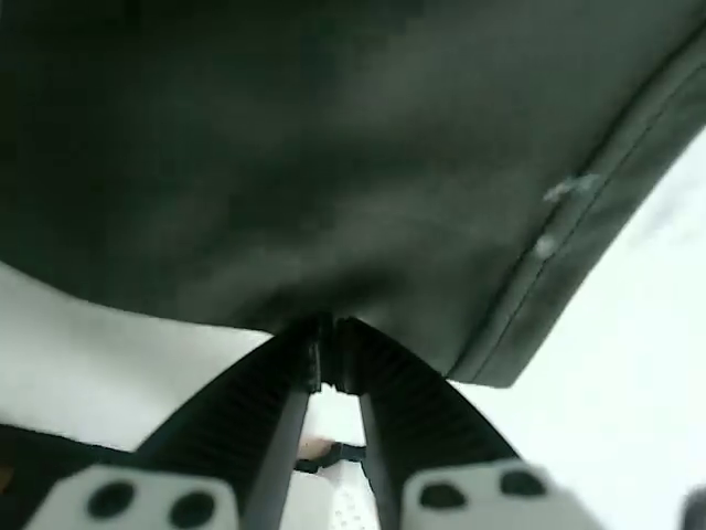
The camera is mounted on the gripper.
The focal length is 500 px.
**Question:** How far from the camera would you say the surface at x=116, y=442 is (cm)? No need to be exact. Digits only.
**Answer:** 25

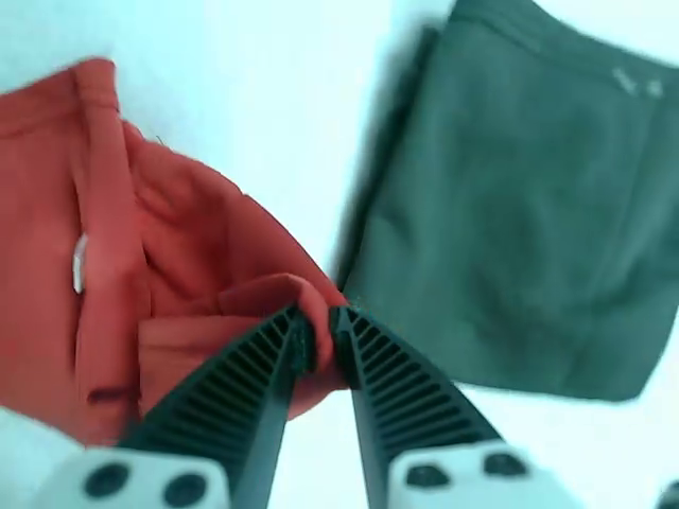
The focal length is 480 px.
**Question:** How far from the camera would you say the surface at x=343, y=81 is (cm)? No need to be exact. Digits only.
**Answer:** 23

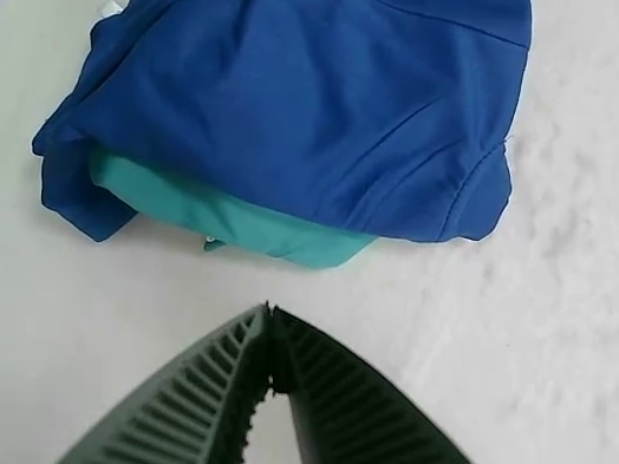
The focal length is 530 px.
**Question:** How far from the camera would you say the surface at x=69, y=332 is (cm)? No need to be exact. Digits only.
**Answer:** 33

